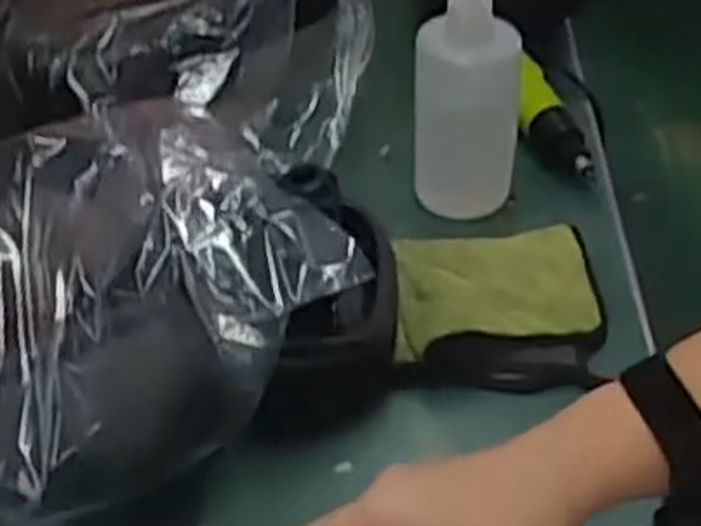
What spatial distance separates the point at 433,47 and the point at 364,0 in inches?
5.43

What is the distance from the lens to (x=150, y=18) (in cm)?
85.0

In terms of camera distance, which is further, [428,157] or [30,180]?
[428,157]

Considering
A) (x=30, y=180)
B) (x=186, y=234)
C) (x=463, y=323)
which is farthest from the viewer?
(x=463, y=323)

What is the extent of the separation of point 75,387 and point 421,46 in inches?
14.23

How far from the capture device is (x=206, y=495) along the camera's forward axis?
0.63 meters

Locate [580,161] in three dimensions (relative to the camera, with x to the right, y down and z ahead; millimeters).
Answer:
(192, -82, 869)

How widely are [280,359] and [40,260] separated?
5.66 inches

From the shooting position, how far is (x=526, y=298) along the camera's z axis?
0.74 metres

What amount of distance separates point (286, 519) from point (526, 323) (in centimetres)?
21.6

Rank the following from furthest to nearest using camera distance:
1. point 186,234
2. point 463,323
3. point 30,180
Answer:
point 463,323
point 30,180
point 186,234

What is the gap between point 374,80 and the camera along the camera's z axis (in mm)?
973

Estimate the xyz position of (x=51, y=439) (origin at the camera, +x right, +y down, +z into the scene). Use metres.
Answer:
(-0.146, 0.089, 0.534)

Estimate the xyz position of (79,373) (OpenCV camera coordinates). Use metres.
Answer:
(-0.134, 0.057, 0.543)

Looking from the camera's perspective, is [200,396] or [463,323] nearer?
[200,396]

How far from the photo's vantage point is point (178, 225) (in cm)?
53.7

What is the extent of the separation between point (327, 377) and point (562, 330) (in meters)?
0.17

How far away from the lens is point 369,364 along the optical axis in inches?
26.03

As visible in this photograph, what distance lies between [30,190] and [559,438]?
0.33 m

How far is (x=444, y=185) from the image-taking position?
80.2 centimetres

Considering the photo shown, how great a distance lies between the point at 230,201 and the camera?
541 mm

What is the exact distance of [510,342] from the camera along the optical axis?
692 millimetres

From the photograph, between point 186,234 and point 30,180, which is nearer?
point 186,234
